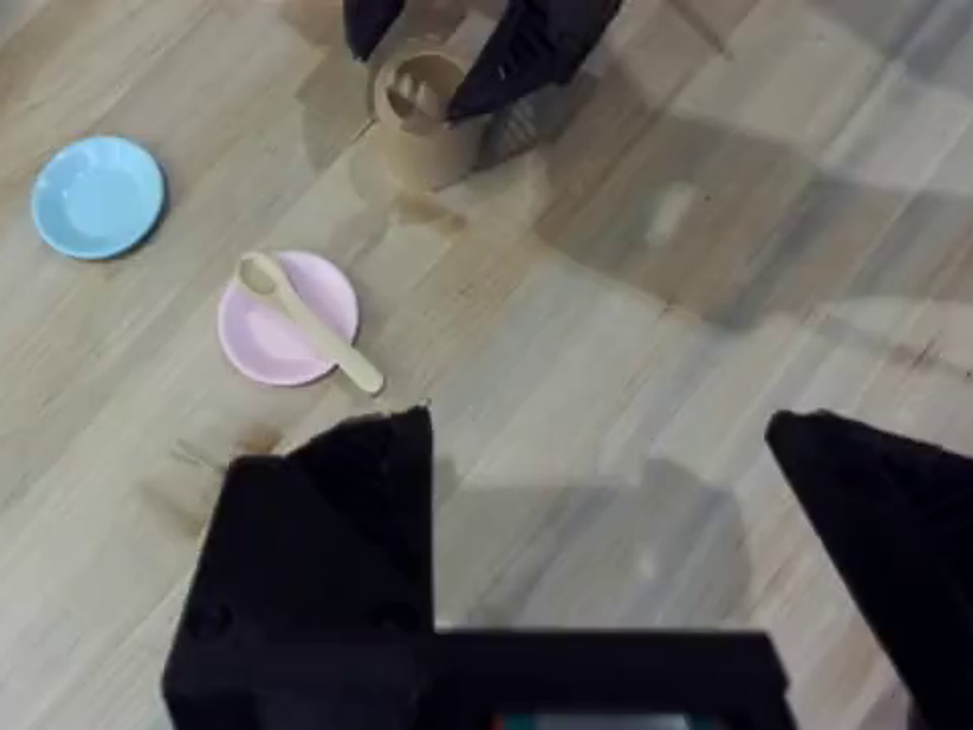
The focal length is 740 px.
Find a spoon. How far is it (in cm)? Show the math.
Location: (262, 276)
Endpoints: (243, 257), (377, 392)
Apparent size = √((377 − 243)² + (392 − 257)²) = 190 px
Real size ≈ 11.2 cm
Depth = focal length × real size ÷ apparent size = 740 × 11.2 ÷ 190 = 43.6 cm
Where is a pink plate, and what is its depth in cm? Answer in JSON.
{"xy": [266, 347], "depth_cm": 42.0}
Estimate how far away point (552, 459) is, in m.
0.403
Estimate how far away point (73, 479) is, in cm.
41.1
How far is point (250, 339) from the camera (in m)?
0.420
